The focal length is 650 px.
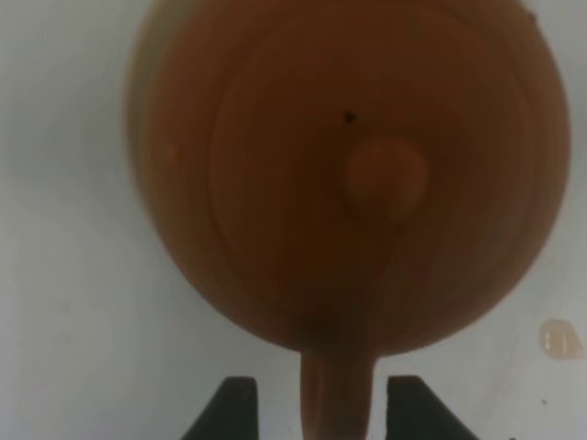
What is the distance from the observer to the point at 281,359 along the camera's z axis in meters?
0.211

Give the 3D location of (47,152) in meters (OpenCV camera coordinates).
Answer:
(-0.073, -0.020, 0.196)

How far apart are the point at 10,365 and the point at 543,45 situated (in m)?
0.192

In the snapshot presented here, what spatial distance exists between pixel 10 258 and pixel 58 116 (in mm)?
48

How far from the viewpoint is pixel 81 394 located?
0.706ft

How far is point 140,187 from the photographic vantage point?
19.8cm

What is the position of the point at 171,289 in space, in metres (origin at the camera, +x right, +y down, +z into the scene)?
(-0.039, 0.022, 0.206)

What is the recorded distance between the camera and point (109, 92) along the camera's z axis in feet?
0.627

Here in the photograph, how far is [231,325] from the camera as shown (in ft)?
0.685

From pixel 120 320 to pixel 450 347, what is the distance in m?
0.107

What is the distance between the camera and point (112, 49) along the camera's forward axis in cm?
18.8

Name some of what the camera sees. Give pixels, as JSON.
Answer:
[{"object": "loop handle", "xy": [336, 410]}, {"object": "teapot", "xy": [347, 165]}]

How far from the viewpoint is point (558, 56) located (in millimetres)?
187

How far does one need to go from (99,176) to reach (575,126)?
0.142 meters

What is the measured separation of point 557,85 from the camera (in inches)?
7.44
